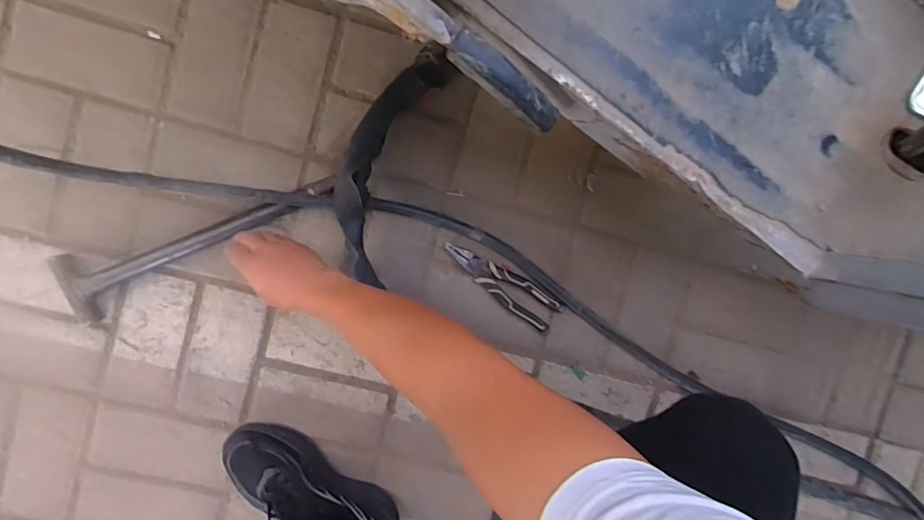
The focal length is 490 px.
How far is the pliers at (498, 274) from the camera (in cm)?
72.2
